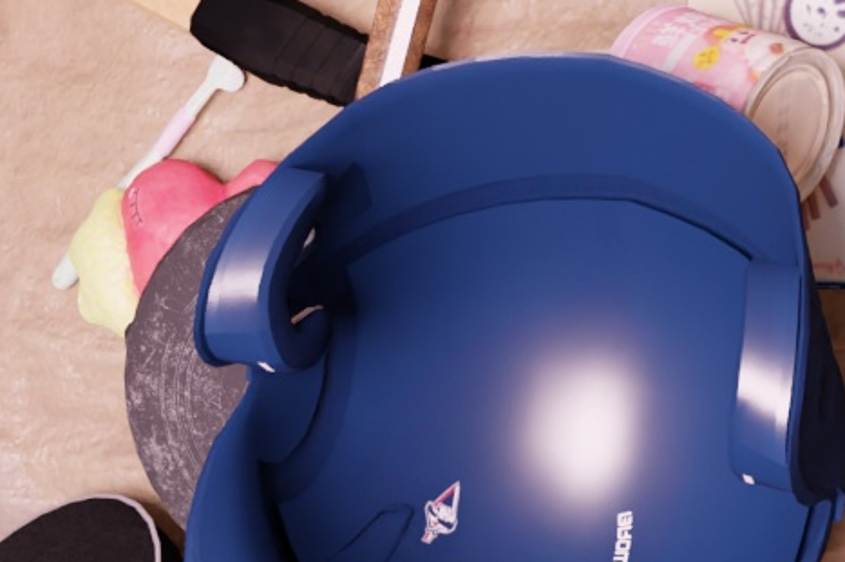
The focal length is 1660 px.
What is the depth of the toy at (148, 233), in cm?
81.2
